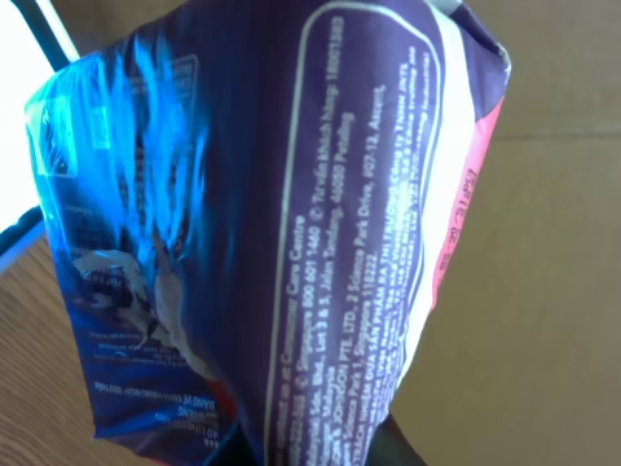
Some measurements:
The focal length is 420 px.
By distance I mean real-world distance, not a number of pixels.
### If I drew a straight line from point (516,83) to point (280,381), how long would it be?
8.6 inches.

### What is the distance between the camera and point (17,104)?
5.3 inches.

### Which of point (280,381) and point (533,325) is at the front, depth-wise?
Point (280,381).

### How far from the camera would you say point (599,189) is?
10.2 inches.

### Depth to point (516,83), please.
8.6 inches.

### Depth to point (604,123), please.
9.0 inches.

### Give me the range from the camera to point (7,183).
5.4 inches.

